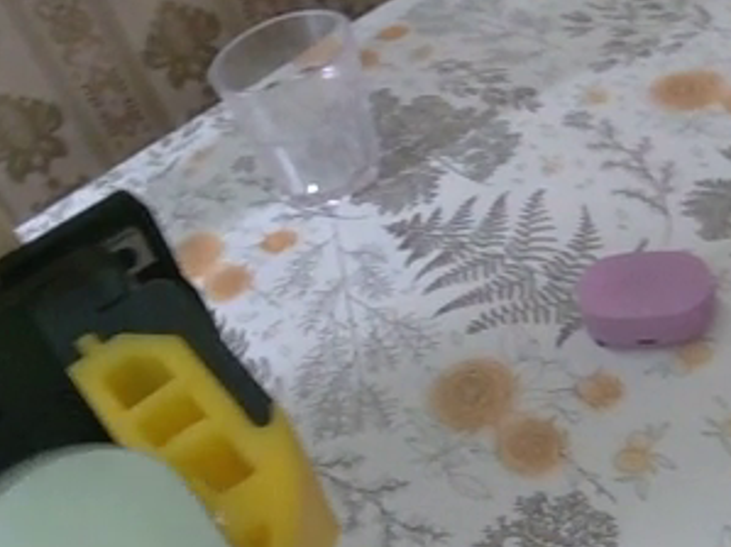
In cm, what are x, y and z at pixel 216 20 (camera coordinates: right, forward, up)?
(-11.8, 76.0, 20.2)

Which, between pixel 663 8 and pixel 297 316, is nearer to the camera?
pixel 297 316

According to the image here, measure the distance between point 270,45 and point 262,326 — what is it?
171 mm

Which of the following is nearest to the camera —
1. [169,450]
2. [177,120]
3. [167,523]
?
[167,523]

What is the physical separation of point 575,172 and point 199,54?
1.207ft

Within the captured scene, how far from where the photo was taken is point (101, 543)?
0.467 ft

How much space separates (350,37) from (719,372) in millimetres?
271

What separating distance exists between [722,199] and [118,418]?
380mm

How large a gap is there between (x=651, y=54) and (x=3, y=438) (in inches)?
19.12

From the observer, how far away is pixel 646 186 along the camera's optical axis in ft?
1.625

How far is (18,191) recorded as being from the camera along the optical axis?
73.5 cm

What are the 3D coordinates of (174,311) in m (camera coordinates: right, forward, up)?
(-0.036, 0.183, -0.007)

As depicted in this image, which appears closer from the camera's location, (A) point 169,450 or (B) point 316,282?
(A) point 169,450

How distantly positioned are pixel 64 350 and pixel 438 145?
422mm

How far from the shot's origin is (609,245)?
1.549 ft

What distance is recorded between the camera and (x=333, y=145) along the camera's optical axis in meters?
0.549

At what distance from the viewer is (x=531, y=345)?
441mm

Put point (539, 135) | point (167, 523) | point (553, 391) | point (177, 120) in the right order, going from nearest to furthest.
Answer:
point (167, 523), point (553, 391), point (539, 135), point (177, 120)

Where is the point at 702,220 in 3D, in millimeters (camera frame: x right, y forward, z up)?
(167, 465, 26)

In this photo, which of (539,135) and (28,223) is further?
(28,223)

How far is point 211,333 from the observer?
0.181 m

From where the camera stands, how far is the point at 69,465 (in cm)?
15.4

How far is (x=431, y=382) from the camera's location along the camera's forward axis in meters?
0.446
